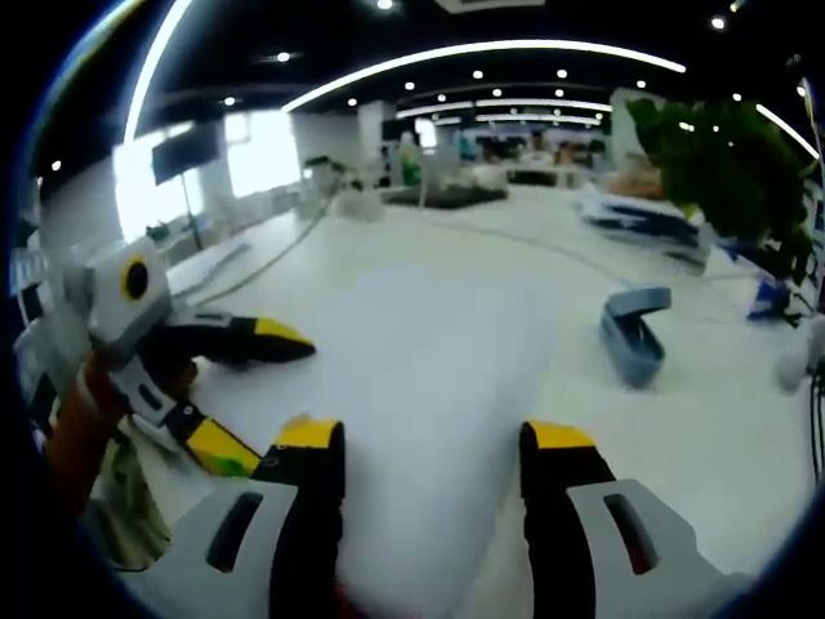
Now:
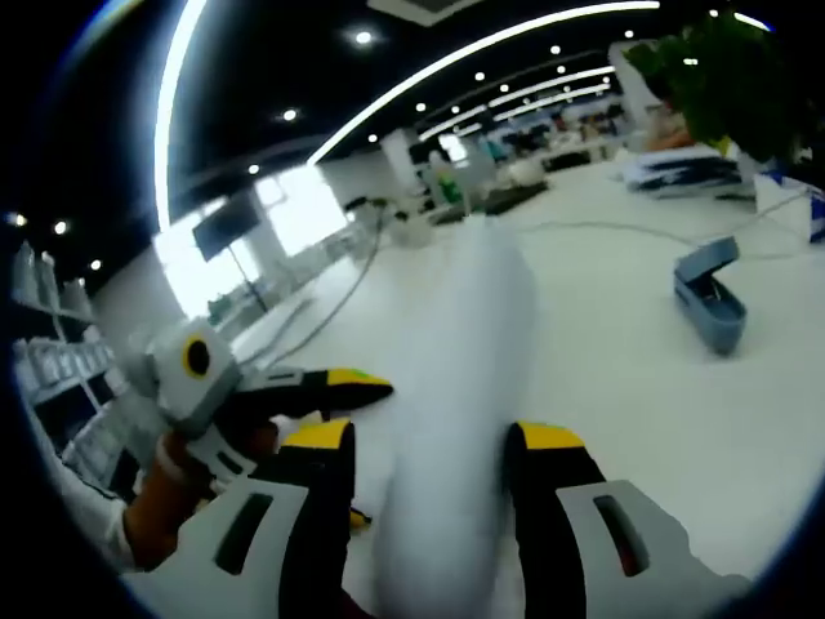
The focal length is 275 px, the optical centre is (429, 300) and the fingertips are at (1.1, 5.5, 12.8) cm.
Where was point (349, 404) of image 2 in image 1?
[272, 357]
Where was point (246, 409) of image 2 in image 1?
[171, 344]
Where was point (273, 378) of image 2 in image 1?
[202, 316]
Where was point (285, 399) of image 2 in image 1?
[209, 340]
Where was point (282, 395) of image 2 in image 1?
[207, 335]
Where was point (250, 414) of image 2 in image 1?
[174, 351]
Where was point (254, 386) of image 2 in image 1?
[182, 321]
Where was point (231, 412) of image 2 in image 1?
[155, 344]
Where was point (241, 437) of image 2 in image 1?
[163, 373]
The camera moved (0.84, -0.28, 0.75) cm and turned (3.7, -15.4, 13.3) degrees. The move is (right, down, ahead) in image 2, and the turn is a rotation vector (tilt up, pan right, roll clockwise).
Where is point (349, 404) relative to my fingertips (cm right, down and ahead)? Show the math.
Match in image 1: (272, 357)
Lens distortion: too large to triangulate
Depth ≈ 19.2 cm
Right of the camera ≈ -6.1 cm
Down from the camera ≈ 7.9 cm
From the fingertips = (right, down, depth) − fingertips = (-6.1, 7.9, 19.2) − (1.1, 5.5, 12.8) = (-7.2, 2.4, 6.4) cm
Is that point where the fingertips would close? no
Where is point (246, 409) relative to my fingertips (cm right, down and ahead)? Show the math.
Match in image 1: (171, 344)
Lens distortion: too large to triangulate
Depth ≈ 17.3 cm
Right of the camera ≈ -14.8 cm
Down from the camera ≈ 8.9 cm
From the fingertips = (right, down, depth) − fingertips = (-14.8, 8.9, 17.3) − (1.1, 5.5, 12.8) = (-15.9, 3.4, 4.5) cm
Is that point where the fingertips would close? no
